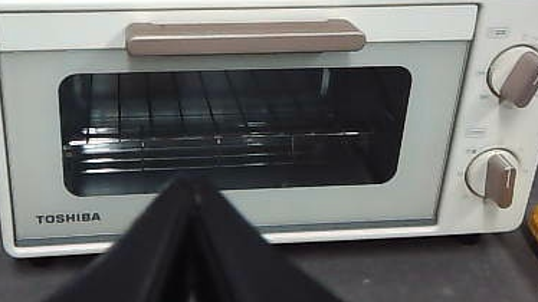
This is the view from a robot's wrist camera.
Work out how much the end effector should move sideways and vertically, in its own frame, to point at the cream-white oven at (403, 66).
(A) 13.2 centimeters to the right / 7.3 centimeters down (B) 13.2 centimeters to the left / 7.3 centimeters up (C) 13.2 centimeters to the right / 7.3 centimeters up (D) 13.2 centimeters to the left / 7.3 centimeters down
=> (A) 13.2 centimeters to the right / 7.3 centimeters down
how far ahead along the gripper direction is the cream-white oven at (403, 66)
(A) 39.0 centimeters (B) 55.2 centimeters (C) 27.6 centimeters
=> (C) 27.6 centimeters
